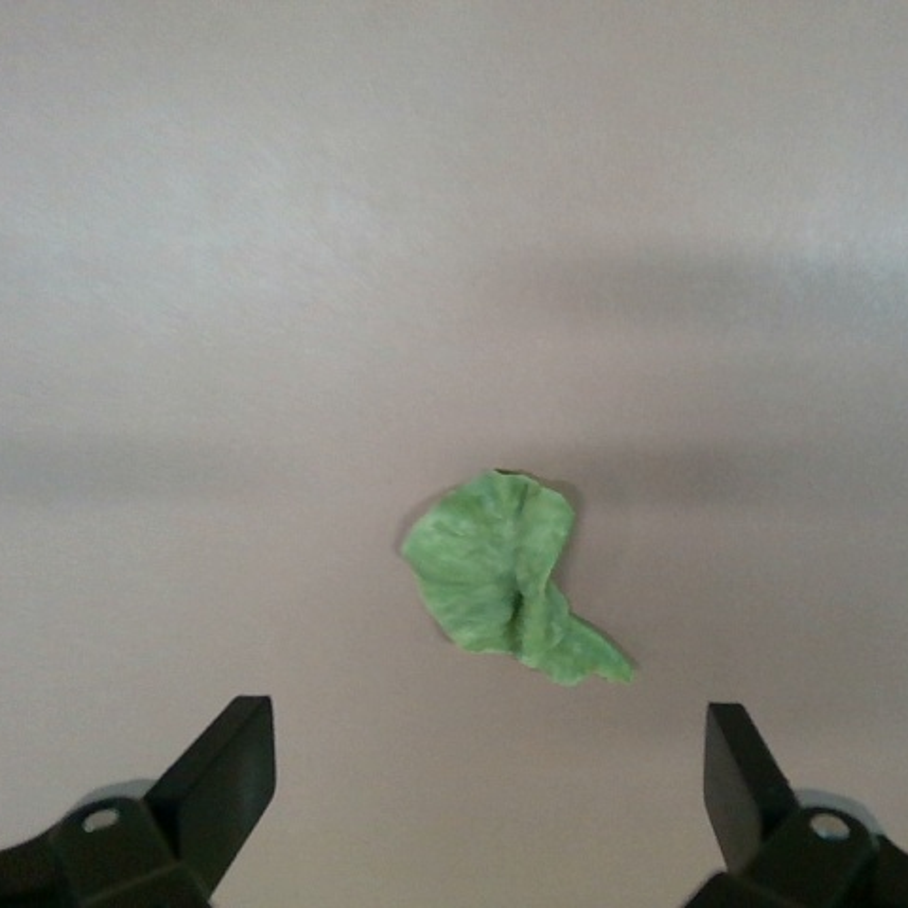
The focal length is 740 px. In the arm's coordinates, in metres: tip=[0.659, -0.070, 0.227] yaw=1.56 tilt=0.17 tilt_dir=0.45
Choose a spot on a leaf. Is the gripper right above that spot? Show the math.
Leaf: pixel (483, 553)
Spot straight below the gripper: (483, 476)
Error right in the picture ≈ -0.002 m
Error up in the picture ≈ -0.042 m
Picture right, in the arm's axes = (cos(yaw), sin(yaw)) = (cos(1.56), sin(1.56)) = (0.011, 1.000)
Picture up, in the arm's axes = (-sin(yaw), cos(yaw)) = (-1.000, 0.011)
Move = error right × picture right + error up × picture up = -0.002 × (0.011, 1.000) + (-0.042) × (-1.000, 0.011) = (0.042, -0.002) m
Target = tip + move = (0.659, -0.070) + (0.042, -0.002) = (0.701, -0.072) m
Distance to move = √(0.042² + (-0.002)²) = 0.042 m
Lined up (within 0.02 m)? 0.042 ≥ 0.02, so no
